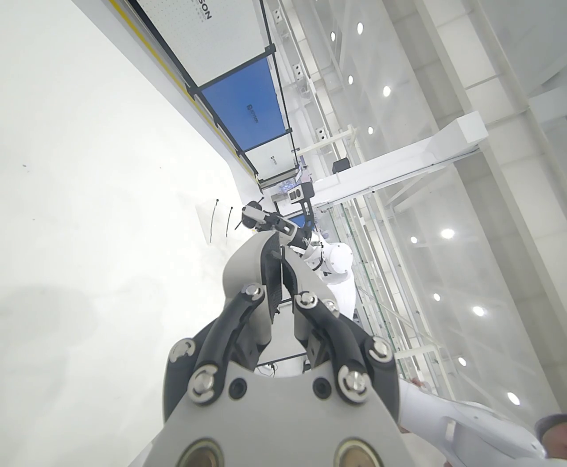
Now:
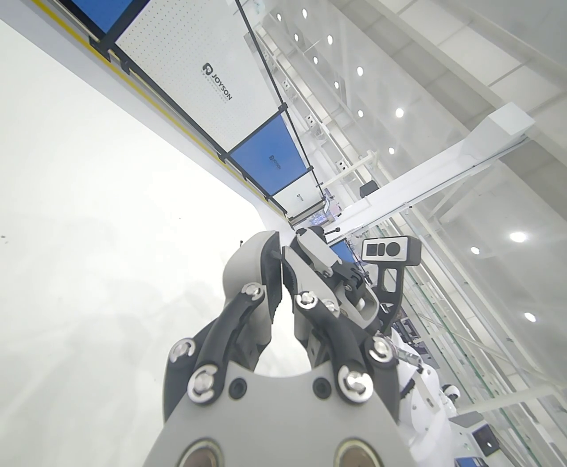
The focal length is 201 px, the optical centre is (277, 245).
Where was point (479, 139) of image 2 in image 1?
[444, 140]
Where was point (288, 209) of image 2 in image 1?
[259, 170]
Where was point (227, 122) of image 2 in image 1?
[205, 51]
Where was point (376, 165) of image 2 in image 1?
[353, 142]
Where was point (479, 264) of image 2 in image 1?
[413, 251]
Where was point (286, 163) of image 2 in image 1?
[264, 118]
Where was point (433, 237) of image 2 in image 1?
[384, 223]
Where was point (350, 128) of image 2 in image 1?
[337, 93]
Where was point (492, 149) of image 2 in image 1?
[451, 152]
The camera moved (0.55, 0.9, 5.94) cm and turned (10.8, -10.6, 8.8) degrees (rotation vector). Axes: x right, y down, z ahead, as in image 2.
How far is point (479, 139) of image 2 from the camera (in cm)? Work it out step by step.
Same point in image 1: (444, 140)
Lens distortion: too large to triangulate
Depth by eye ≈ 203.0 cm
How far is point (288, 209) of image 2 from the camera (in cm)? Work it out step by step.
Same point in image 1: (259, 170)
Lens distortion: small
Without the rotation = (259, 170) rotated by (-10.8, 10.6, -8.8) degrees = (288, 212)
Parallax in y = 212 - 209 = 3 px, too small to triangulate
Depth by eye ≈ 405.7 cm
